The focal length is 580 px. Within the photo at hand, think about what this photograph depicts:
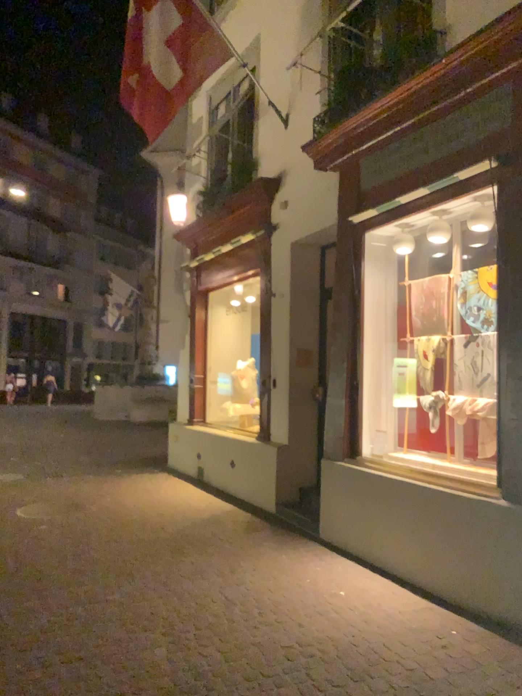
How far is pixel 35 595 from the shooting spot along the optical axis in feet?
12.8

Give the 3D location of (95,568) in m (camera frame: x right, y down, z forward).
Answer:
(-1.23, 1.70, 4.37)

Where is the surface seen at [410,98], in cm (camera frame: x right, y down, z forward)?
(112, -181, 436)

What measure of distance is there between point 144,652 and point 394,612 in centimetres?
152

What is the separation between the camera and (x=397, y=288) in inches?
196

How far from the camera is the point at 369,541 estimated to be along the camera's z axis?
4500mm

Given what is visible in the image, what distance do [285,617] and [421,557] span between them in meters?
1.07

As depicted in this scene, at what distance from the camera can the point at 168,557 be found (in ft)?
15.0

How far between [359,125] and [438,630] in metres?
3.86

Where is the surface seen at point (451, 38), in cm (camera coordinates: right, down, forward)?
(142, -224, 433)

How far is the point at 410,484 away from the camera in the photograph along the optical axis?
13.5 ft

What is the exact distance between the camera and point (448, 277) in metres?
4.44

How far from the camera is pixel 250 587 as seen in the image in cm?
397

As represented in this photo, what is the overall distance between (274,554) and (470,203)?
3022 mm

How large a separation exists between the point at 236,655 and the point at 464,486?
1.79m

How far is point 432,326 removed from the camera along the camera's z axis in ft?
15.2

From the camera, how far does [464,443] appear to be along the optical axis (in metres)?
4.27

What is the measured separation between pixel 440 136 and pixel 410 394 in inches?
79.8
